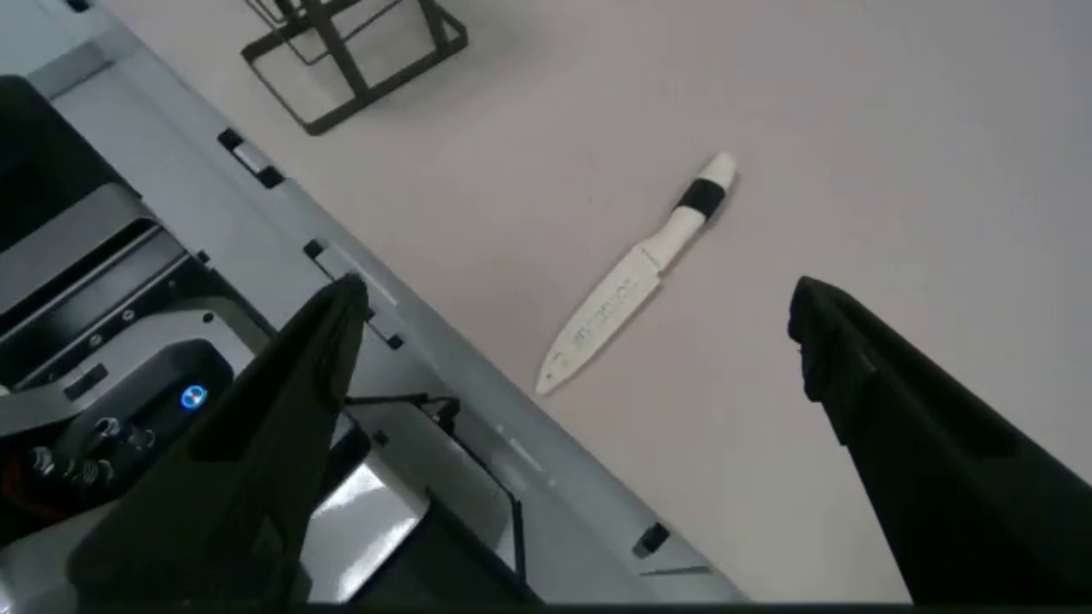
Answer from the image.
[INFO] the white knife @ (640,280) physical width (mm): 26
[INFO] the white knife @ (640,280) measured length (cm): 16.9
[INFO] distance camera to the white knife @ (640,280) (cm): 30.2
